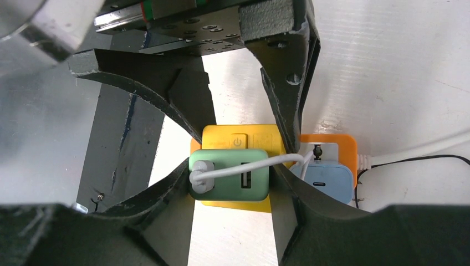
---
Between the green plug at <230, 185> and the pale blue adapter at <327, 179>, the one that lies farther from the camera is the pale blue adapter.
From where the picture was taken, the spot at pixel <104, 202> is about 344 millimetres away.
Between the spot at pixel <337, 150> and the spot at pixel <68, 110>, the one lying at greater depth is the spot at pixel <68, 110>.
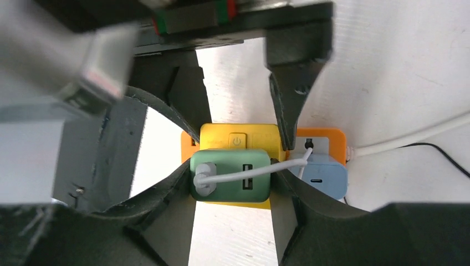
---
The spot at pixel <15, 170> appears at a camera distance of 364 millimetres.
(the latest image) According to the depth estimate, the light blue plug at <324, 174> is 169 millimetres from the camera.
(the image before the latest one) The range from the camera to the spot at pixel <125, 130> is 331 millimetres.
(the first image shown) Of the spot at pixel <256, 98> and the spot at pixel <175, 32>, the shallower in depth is the spot at pixel <175, 32>.
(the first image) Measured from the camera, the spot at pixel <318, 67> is 231 millimetres away.
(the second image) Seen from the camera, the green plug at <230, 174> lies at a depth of 118 millimetres.
